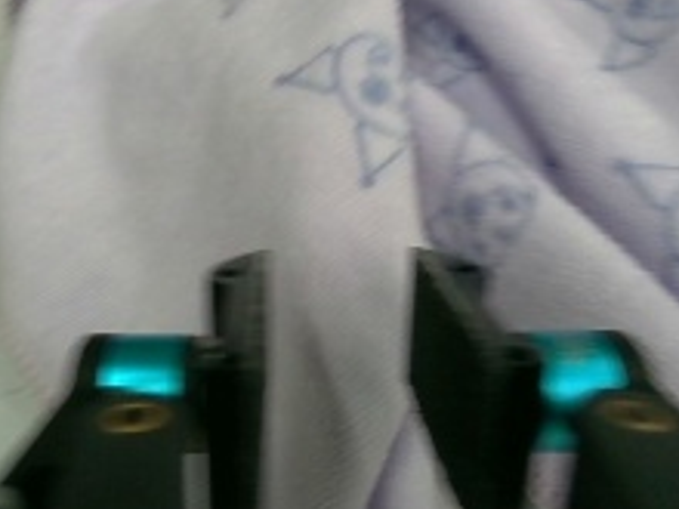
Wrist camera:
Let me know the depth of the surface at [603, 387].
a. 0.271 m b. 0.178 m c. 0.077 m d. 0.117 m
c
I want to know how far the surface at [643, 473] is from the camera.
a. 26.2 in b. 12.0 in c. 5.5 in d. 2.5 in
d
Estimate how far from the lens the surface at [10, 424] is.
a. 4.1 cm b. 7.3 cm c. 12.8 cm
c
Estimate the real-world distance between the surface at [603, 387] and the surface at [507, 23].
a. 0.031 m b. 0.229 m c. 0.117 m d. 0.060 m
c
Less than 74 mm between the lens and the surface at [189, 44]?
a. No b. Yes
a
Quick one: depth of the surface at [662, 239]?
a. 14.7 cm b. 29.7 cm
a
